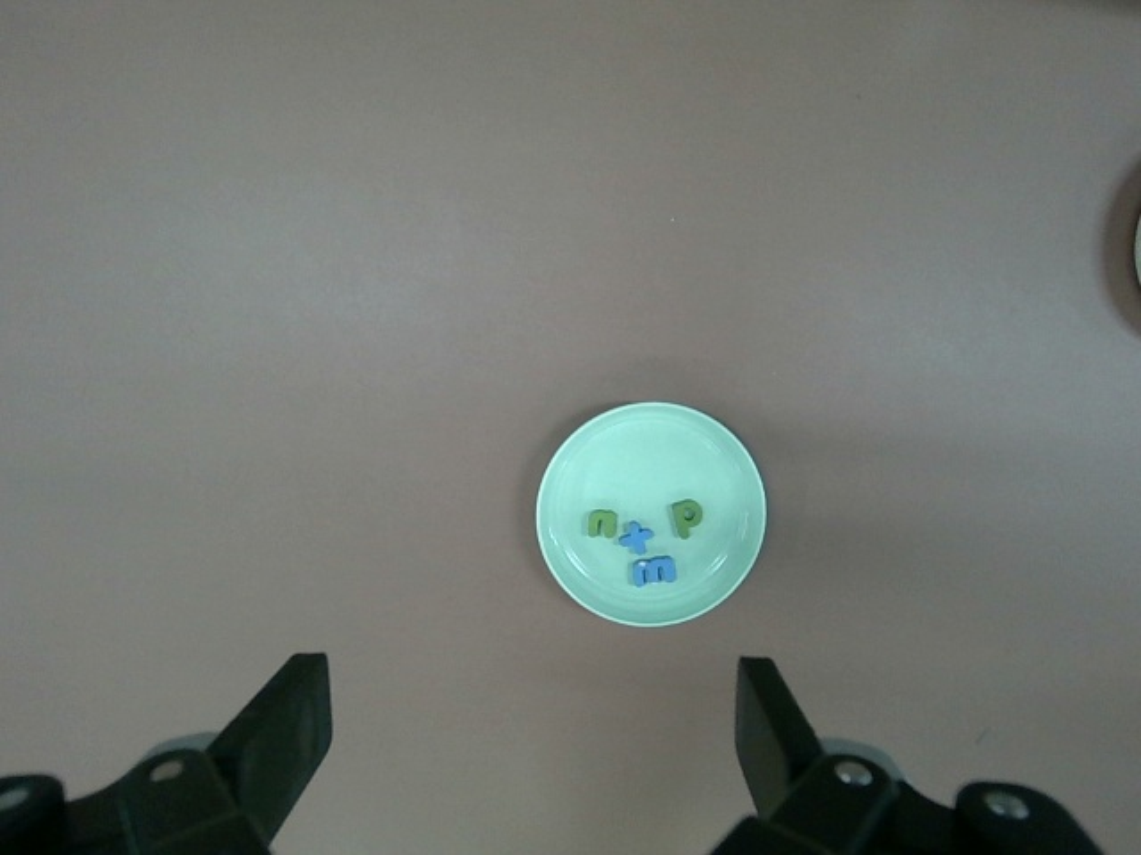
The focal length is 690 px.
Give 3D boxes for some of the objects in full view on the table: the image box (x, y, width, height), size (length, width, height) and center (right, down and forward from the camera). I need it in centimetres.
1. mint green plate: [537, 403, 230, 224], [19.5, 19.4, 2.2], [7.1, 7.8, 61.4] cm

